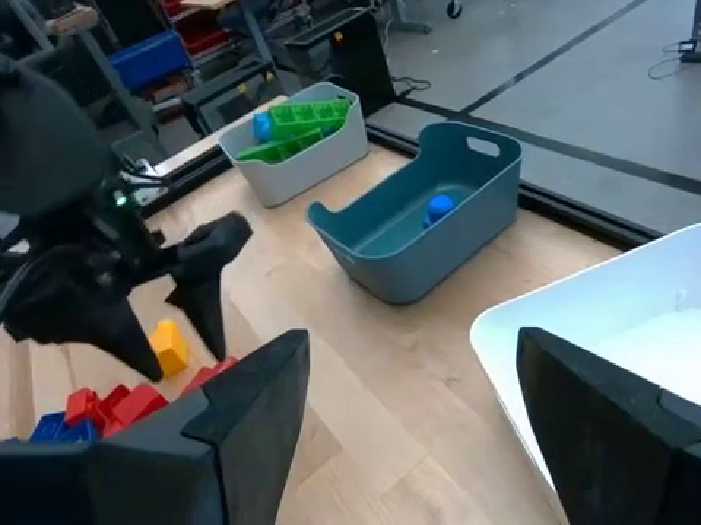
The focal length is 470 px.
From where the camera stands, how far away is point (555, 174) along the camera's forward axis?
6.399 feet

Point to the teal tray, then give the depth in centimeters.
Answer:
(419, 212), 54.6 centimeters

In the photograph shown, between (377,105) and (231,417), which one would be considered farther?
(377,105)

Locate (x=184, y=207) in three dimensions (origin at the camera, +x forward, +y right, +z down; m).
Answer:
(0.745, -0.256, -0.085)

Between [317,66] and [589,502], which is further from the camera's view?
[317,66]

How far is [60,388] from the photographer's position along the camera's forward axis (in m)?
0.523

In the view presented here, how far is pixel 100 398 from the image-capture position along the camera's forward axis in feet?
1.603

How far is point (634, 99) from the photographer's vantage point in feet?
7.088

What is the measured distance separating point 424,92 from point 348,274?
2.680 meters

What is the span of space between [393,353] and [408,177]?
225 mm

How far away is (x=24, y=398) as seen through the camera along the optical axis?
20.90 inches

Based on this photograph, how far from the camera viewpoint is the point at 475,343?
0.298 m

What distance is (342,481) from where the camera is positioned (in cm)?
34.1

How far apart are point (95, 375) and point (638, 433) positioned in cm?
56.5

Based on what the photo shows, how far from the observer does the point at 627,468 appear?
6.6 centimetres

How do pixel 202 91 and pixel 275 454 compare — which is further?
pixel 202 91

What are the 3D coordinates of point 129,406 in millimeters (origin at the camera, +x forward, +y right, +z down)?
(433, -200, 130)

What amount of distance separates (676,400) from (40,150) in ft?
0.861
